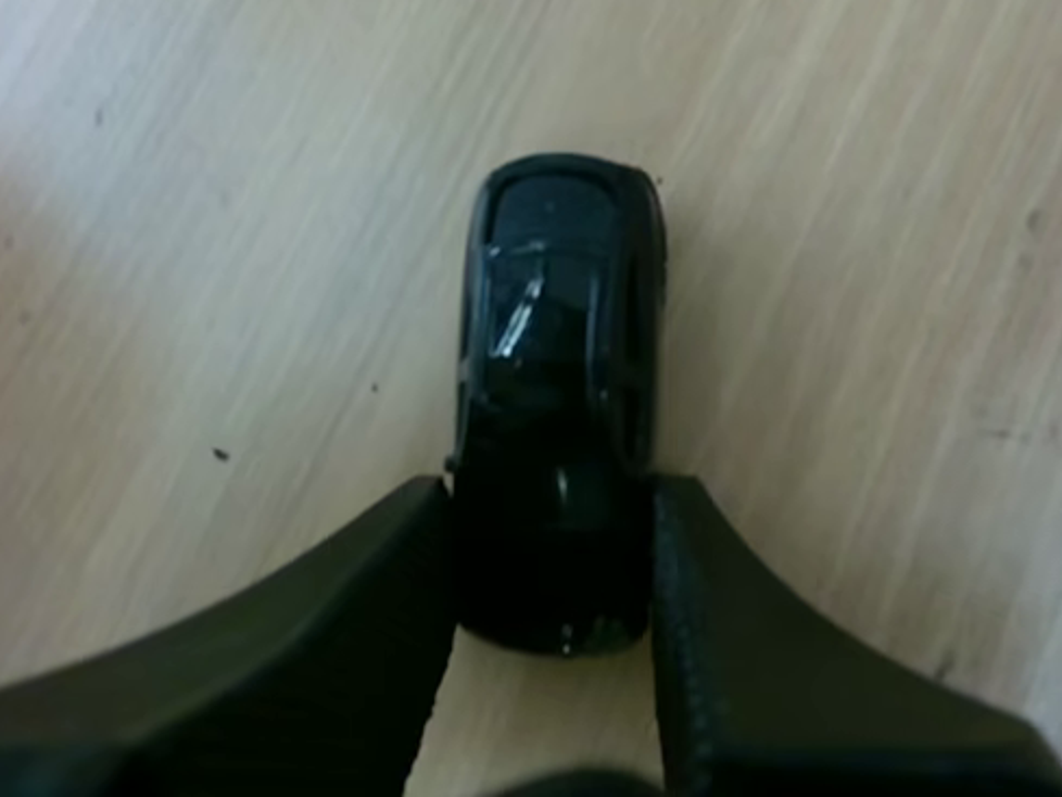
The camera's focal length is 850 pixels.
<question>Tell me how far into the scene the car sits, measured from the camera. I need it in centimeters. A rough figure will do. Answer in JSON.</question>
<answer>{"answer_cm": 11}</answer>
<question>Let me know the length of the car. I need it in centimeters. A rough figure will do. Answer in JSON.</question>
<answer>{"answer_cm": 7}</answer>
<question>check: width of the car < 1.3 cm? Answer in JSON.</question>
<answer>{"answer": false}</answer>
